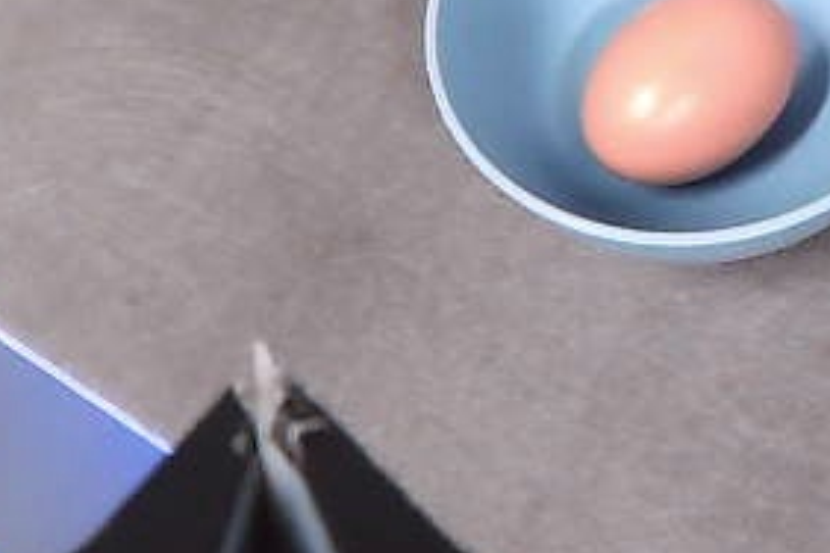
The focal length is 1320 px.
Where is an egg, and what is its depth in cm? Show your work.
Position in the image: (693, 77)
Opposite edges: (606, 167), (772, 1)
Size in the image = √((772 − 606)² + (167 − 1)²) = 235 px
Physical size ≈ 5.7 cm
Depth = focal length × physical size ÷ size in the image = 1320 × 5.7 ÷ 235 = 32.0 cm
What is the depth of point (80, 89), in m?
0.43
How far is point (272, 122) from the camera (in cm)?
40.3
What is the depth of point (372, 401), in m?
0.35
